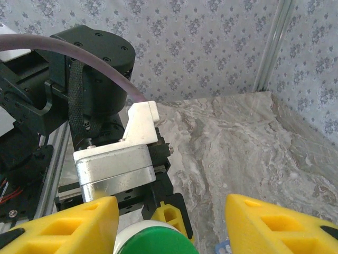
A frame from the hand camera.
Operator: Gripper needs to go left or right to reach the pill box at (224, 246)?
Robot: right
Operator: What forward distance along the approach axis separates the fingertips from the pill box at (224, 246)? Roughly is fine. Write numbers in words.
Robot: sixteen centimetres
Operator: How far above or below the gripper's pointing line does the pill box at (224, 246) sit in the in-hand camera? Roughly is fine. Write numbers in words.
Robot: twenty-six centimetres down
